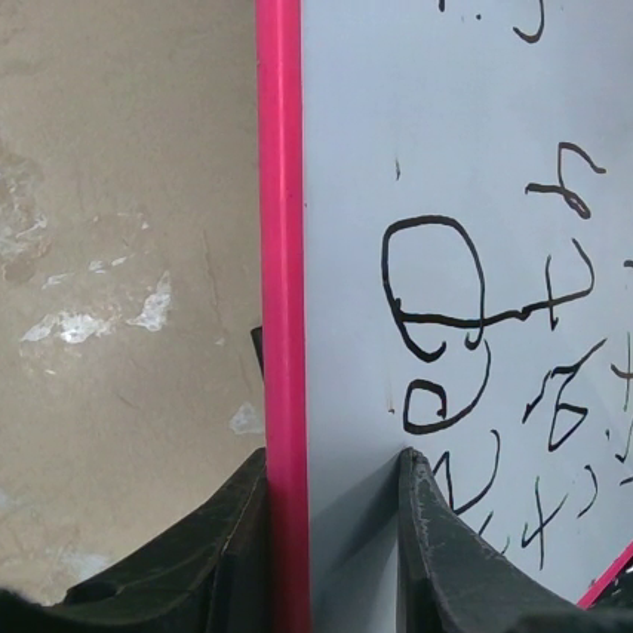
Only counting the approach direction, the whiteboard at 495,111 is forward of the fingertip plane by 7 cm.
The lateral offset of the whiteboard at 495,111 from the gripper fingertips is 4 cm right.
